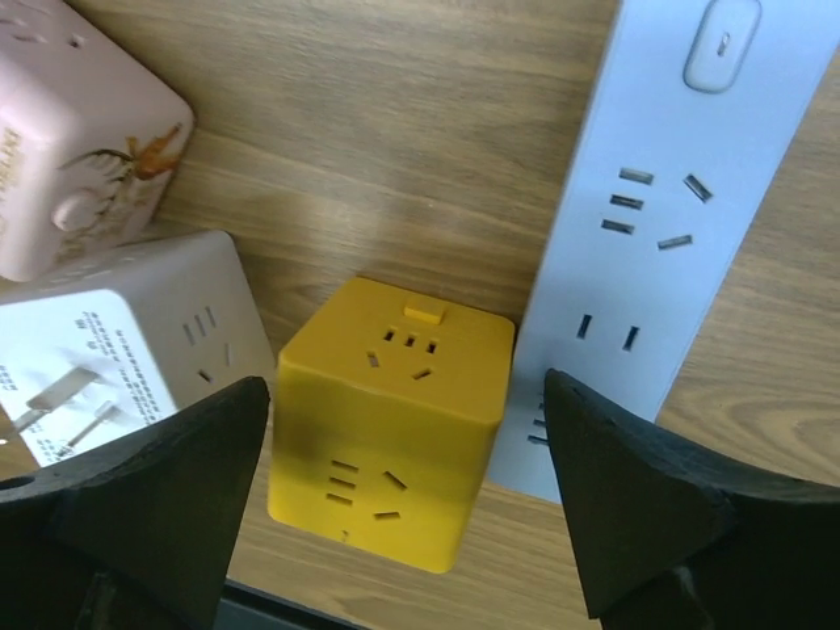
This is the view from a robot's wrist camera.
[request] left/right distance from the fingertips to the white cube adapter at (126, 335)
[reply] left 73 millimeters
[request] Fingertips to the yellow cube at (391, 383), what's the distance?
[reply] 20 millimeters
